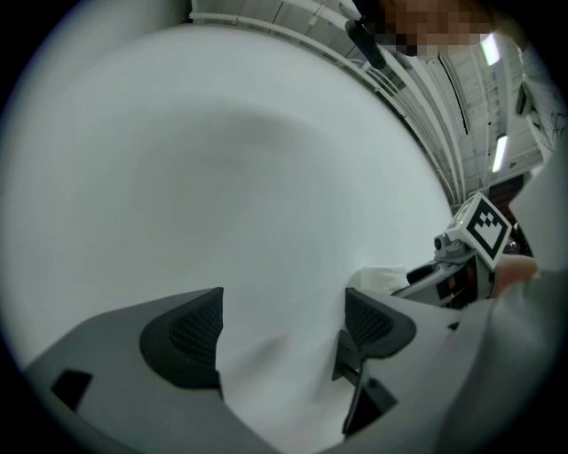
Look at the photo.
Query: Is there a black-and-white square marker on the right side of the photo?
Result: Yes, there is.
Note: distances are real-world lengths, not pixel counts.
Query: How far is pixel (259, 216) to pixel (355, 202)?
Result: ~17.5 centimetres
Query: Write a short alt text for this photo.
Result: Fisheye view of a gripper facing a plain white surface
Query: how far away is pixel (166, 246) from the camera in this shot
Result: ~10.3 centimetres
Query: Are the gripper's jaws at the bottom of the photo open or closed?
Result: The gripper's jaws are open, with a gap between them.
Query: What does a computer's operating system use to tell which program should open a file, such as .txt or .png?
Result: The file extension
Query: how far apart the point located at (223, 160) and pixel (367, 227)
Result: ~25.2 centimetres
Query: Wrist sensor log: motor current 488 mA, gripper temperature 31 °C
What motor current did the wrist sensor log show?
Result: The motor current was 488 mA.
